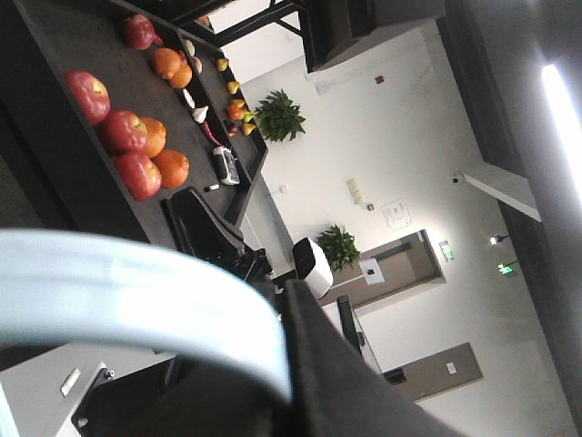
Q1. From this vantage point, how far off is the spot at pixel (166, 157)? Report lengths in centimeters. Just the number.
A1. 105.1

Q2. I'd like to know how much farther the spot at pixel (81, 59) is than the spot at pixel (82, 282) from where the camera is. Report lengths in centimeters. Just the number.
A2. 96.1

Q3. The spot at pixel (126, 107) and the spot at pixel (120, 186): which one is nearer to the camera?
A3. spot at pixel (120, 186)

